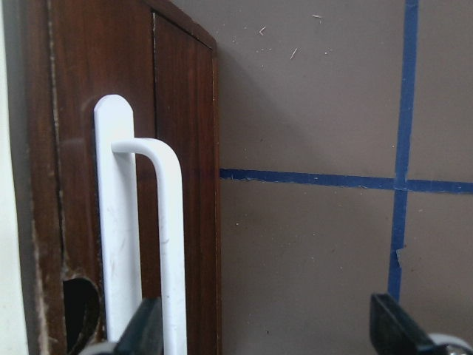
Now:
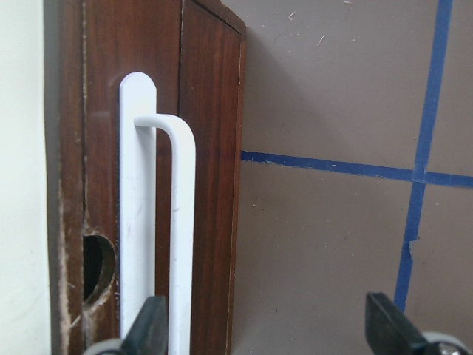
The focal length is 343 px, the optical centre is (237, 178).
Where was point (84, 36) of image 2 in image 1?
[52, 58]
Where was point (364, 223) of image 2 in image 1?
[351, 234]
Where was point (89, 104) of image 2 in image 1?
[61, 133]
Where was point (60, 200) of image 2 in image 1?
[34, 243]
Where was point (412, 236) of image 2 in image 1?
[398, 244]
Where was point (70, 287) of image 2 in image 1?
[52, 342]
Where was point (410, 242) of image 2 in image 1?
[397, 251]
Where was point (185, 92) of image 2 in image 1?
[161, 112]
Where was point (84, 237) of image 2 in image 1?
[64, 282]
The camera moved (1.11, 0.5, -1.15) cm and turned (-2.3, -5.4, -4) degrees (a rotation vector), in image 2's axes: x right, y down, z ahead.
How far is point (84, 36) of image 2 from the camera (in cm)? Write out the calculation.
Same point in image 1: (52, 58)
Lens distortion: small
Without the rotation = (52, 58) rotated by (2.3, 5.4, 4) degrees = (98, 37)
Shift in x = 98 - 84 = 14 px
Pixels from centre = 98 - 237 = -139 px
Depth = (focal length * move right - pixels from centre * move ahead) / shift = (343 * 1.11 - (-139) * (-1.15)) / 14 = (380.73 - 159.85) / 14 = 220.88 / 14 = 15.8 cm
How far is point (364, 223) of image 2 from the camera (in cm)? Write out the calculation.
Same point in image 1: (351, 234)
Lens distortion: small
Without the rotation = (351, 234) rotated by (2.3, 5.4, 4) degrees = (383, 231)
Shift in x = 383 - 364 = 19 px
Pixels from centre = 383 - 237 = 146 px
Depth = (focal length * move right - pixels from centre * move ahead) / shift = (343 * 1.11 - 146 * (-1.15)) / 19 = (380.73 - (-167.9)) / 19 = 548.63 / 19 = 28.9 cm
